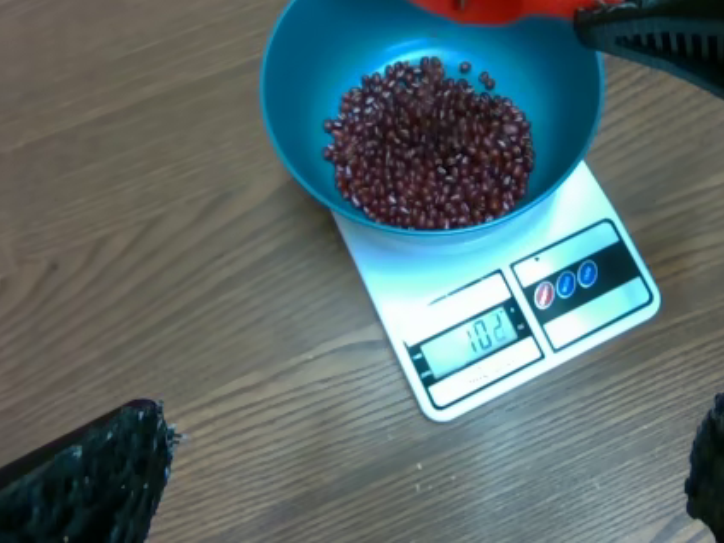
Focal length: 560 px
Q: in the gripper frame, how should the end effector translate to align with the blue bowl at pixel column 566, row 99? 7.0 centimetres right / 0.6 centimetres up.
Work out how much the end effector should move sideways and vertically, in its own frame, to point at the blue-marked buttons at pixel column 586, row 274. 8.6 centimetres right / 9.0 centimetres down.
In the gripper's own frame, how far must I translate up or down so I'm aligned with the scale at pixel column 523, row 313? 10.7 centimetres down.
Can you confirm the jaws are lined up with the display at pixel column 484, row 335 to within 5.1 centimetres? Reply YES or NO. NO.
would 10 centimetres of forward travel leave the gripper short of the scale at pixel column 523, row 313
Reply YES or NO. YES.
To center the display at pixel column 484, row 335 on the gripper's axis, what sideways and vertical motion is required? 2.6 centimetres right / 11.6 centimetres down.
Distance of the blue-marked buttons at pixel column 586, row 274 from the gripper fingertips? Around 24.5 centimetres.
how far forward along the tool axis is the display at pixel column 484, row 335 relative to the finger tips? Around 18.7 centimetres.
